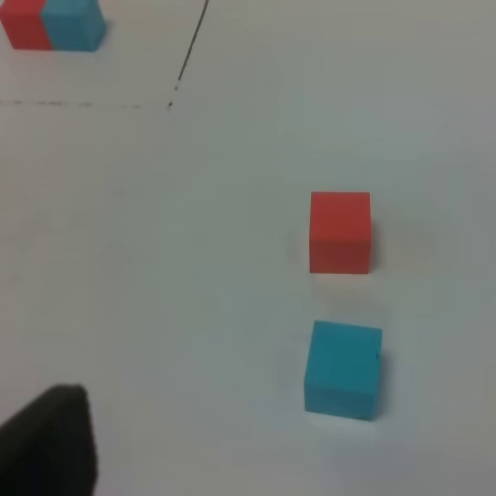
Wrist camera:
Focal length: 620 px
[request] How far in front of the end effector tip, along its axis, is the blue cube at (343, 368)?
[reply] 7 in.
[request] Given the gripper's current pointing direction, how far ahead of the fingertips is the red cube at (339, 231)?
[reply] 11 in.
[request] Right or left: which way to slide the gripper toward the red cube at (339, 231)?
[reply] Right.
